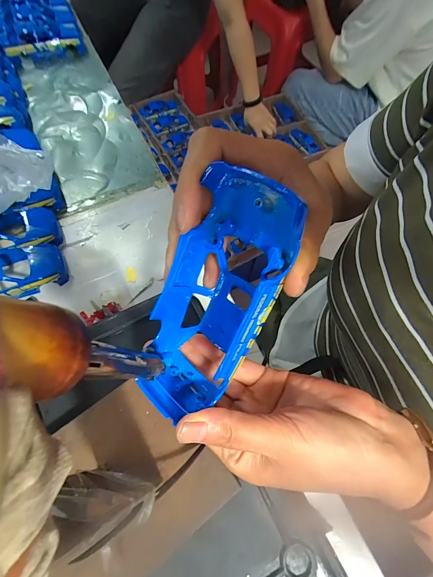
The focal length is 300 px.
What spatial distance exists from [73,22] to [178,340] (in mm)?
716

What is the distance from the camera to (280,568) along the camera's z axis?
186 millimetres

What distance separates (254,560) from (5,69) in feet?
2.275

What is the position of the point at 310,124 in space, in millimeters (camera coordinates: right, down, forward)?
(371, -646, 1182)

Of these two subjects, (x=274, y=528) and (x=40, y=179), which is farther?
(x=40, y=179)

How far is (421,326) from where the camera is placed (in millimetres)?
217

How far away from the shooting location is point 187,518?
0.183 metres

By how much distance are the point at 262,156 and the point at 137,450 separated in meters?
0.193

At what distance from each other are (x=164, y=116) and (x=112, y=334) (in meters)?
1.034

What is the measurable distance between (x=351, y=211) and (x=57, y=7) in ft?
2.297

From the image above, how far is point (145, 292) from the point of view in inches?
13.82

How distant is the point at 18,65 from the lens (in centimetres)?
51.6

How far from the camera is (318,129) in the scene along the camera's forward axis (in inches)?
47.28

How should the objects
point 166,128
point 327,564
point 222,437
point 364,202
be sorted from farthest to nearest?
point 166,128, point 364,202, point 327,564, point 222,437

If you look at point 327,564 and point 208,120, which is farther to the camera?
point 208,120

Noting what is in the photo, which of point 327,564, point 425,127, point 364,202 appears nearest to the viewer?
point 327,564

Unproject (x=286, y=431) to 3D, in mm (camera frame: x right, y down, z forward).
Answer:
(35, 72, 151)

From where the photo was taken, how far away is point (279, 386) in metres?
0.196

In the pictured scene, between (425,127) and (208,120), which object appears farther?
(208,120)

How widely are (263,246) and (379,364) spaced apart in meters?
0.176

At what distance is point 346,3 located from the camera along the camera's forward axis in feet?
3.755

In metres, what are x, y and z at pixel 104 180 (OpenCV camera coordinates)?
(-0.157, -0.152, 0.421)

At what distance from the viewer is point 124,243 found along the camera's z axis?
38.1cm
